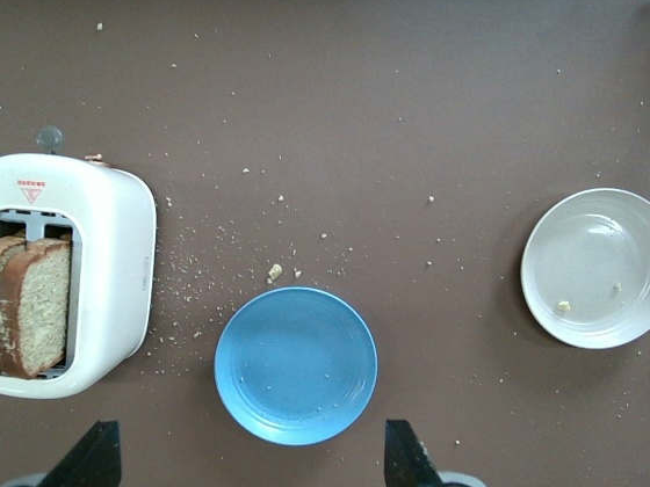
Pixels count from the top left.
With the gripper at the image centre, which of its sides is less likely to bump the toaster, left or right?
right
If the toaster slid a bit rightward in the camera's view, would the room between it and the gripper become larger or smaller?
smaller
